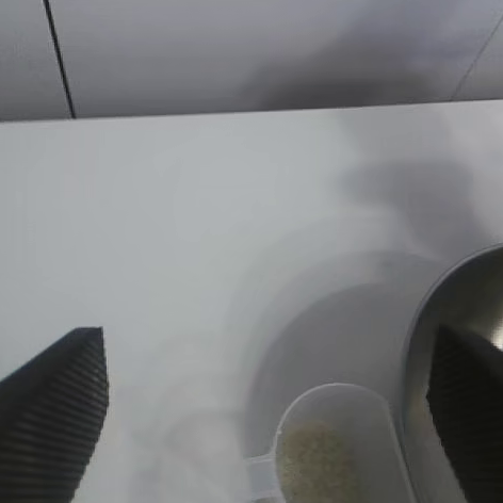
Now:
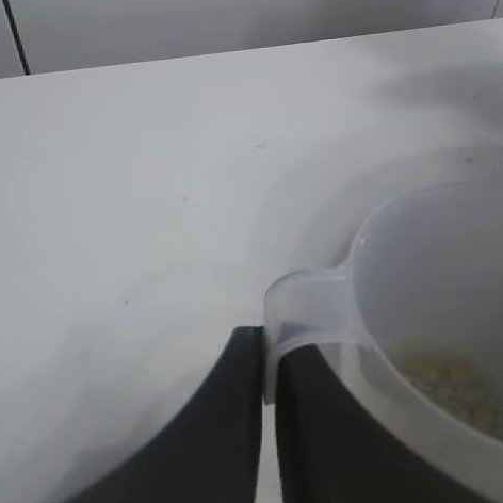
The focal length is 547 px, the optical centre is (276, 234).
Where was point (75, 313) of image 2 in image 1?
hidden
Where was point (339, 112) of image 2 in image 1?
[305, 201]
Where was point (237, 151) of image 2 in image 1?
[222, 234]
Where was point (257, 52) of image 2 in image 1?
[253, 117]
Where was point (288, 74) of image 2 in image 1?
[274, 149]
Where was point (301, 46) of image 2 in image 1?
[290, 114]
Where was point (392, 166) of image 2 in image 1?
[331, 264]
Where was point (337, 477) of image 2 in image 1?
on the gripper
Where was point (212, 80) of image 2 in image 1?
[213, 149]
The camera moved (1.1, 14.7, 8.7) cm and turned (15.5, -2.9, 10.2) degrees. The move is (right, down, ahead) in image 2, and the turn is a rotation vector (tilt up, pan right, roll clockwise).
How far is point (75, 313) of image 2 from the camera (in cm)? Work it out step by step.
In image 1: hidden, so can't triangulate
Estimated depth: about 20.3 cm
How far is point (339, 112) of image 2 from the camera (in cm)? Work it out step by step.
In image 1: (305, 201)
Lens distortion: small
Without the rotation = (305, 201) rotated by (-15.5, 2.9, -10.2) degrees = (341, 343)
Shift in y = 343 - 112 = 231 px
Pixels from centre = 343 - 234 = 109 px
Depth = (focal length * move down - pixels from centre * move ahead) / shift = (547 * 14.7 - 109 * 8.7) / 231 = (8040.9 - 948.3) / 231 = 7092.6 / 231 = 30.7 cm
